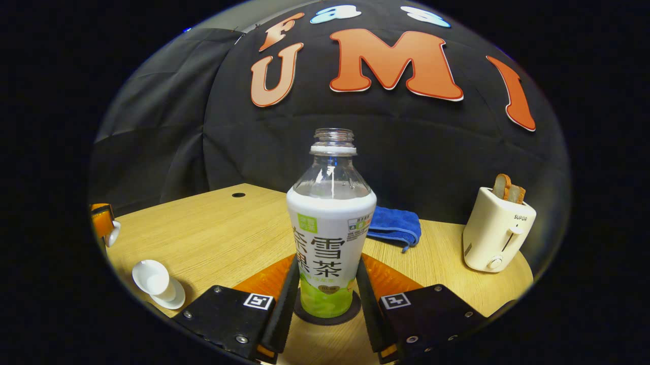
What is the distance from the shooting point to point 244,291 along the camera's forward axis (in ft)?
0.218

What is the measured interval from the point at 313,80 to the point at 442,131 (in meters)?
0.382

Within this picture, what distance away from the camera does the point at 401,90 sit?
29.3 cm

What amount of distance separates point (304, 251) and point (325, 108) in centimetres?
41.9

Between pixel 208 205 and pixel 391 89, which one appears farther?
pixel 208 205

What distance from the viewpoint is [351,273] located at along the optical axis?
105 mm

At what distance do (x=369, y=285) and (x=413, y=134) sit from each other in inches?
14.32

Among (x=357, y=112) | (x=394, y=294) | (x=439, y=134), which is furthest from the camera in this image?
(x=357, y=112)

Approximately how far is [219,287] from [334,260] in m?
0.077

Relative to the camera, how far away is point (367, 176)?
0.421m

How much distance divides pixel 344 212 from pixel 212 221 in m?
0.438

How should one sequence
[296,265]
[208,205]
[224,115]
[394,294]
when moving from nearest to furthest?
1. [394,294]
2. [296,265]
3. [208,205]
4. [224,115]

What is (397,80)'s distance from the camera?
0.923 feet

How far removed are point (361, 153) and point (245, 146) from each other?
1.554 ft

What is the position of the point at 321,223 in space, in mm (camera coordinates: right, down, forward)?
(-2, 22, 81)

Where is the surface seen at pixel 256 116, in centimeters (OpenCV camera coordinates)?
(-26.3, -29.9, 52.3)

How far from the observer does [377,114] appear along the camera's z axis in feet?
1.140

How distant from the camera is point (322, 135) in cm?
9.3

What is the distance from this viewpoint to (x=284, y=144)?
1.638 ft

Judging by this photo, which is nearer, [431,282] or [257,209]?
[431,282]

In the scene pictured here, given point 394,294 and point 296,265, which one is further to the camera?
point 296,265

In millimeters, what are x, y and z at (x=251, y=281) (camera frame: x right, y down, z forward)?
(-53, 76, 88)

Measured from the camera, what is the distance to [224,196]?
0.537 metres
